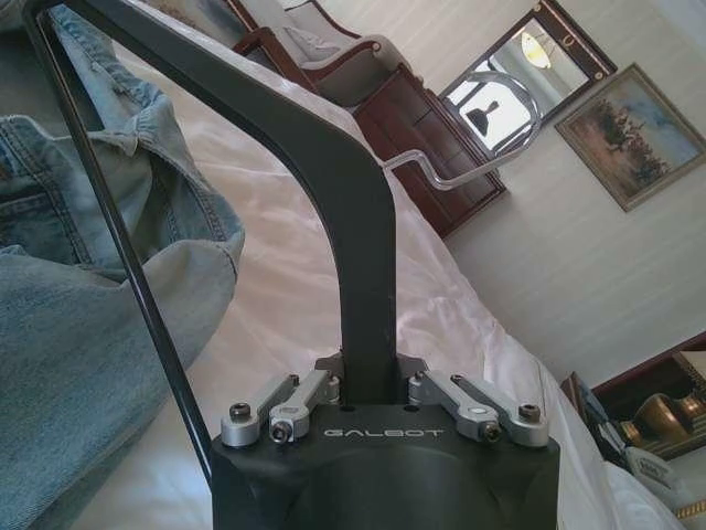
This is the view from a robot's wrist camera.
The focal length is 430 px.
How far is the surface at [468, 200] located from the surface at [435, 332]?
Roughly 7.2 ft in a straight line.
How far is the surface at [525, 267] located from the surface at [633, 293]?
Roughly 2.5 ft in a straight line.
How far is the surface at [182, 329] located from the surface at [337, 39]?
Roughly 12.2 ft in a straight line.
